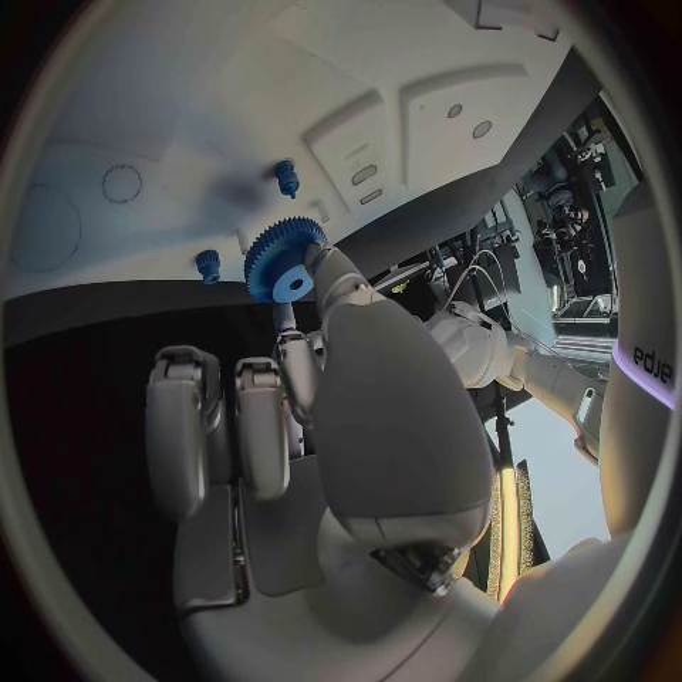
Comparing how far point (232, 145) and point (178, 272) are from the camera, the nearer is point (232, 145).
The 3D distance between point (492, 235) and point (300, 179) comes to 55.9 in.
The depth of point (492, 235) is 37.3 in.
